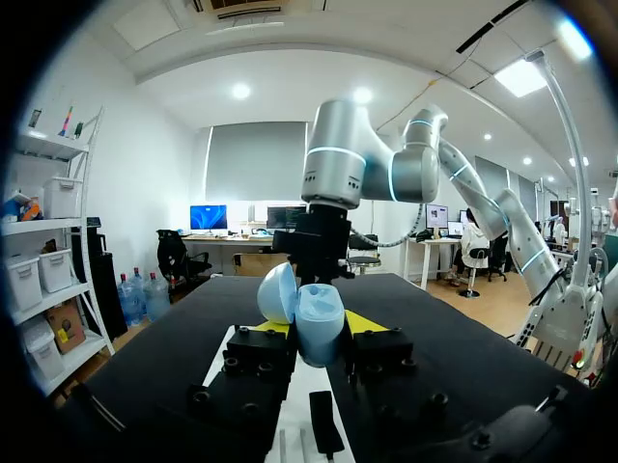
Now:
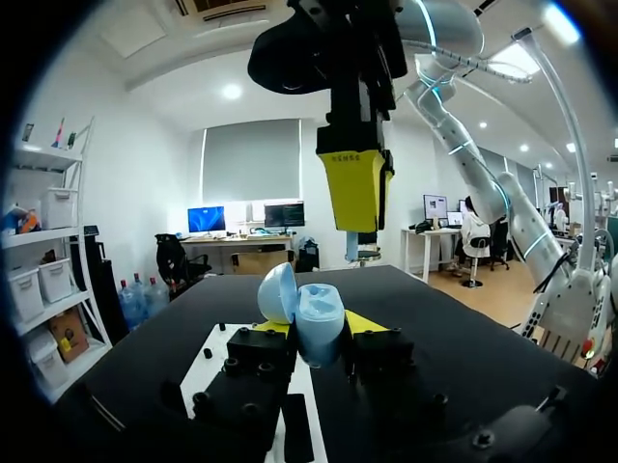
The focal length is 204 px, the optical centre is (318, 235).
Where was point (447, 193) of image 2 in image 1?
[449, 203]
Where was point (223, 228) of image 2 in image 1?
[225, 226]
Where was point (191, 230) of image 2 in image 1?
[193, 227]
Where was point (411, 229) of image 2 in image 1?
[412, 237]
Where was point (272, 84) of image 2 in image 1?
moved
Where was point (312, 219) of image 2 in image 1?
hidden
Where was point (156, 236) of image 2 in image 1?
[158, 232]
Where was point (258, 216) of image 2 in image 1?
[260, 217]
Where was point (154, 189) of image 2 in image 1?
[158, 184]
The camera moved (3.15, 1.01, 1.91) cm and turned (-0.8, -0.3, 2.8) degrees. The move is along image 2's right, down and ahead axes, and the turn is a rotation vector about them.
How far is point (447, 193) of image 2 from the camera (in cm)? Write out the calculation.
Same point in image 1: (449, 203)
Lens distortion: too large to triangulate
Depth by eye ≈ 298.9 cm
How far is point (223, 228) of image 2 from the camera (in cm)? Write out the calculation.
Same point in image 1: (225, 226)
Lens distortion: too large to triangulate
Depth by eye ≈ 264.6 cm
